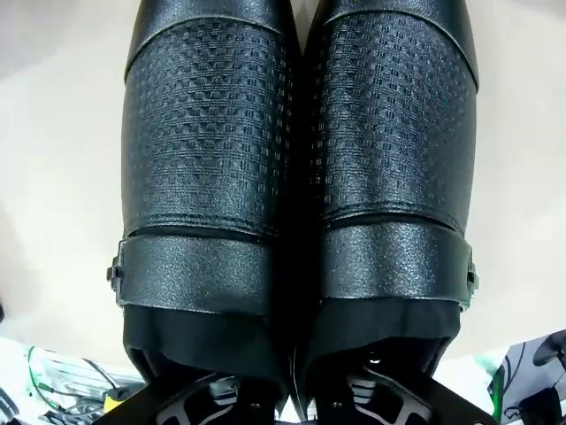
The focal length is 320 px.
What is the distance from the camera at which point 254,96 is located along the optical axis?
0.094 meters

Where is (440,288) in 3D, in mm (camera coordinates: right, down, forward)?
(47, 21, 87)

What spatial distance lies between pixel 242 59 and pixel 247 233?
0.179 feet

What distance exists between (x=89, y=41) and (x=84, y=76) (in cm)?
2.1

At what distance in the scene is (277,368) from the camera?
9.1cm

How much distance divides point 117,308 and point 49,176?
4.22 inches

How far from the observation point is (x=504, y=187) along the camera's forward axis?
0.535 feet

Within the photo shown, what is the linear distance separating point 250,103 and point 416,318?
8.1 centimetres

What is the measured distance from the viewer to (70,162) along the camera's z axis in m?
0.165

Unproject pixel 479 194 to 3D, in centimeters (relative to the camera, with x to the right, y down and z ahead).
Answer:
(11.7, -1.5, 16.6)

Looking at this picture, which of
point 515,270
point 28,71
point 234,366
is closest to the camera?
point 234,366

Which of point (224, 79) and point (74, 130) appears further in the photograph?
point (74, 130)

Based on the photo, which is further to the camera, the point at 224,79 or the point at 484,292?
the point at 484,292

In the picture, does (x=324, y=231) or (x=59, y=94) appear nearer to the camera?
(x=324, y=231)

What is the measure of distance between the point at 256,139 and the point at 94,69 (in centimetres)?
12.3

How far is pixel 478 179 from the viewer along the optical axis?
0.532 feet

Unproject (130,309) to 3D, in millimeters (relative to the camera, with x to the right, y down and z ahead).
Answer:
(-50, 30, 94)

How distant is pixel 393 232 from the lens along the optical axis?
8.8 centimetres

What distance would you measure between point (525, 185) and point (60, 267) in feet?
1.081

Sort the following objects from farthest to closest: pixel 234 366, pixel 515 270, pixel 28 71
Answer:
pixel 515 270
pixel 28 71
pixel 234 366

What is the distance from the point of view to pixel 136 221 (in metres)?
0.099

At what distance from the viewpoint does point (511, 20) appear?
121mm

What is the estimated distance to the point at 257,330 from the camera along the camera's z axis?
0.090 meters
